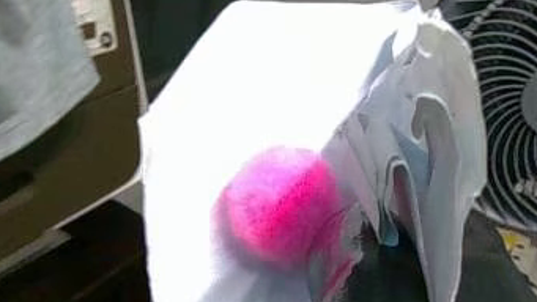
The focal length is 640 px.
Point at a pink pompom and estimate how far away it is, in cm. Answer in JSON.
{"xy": [279, 206], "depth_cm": 11.2}
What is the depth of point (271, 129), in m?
0.121
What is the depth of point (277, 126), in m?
0.121
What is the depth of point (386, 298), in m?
0.066
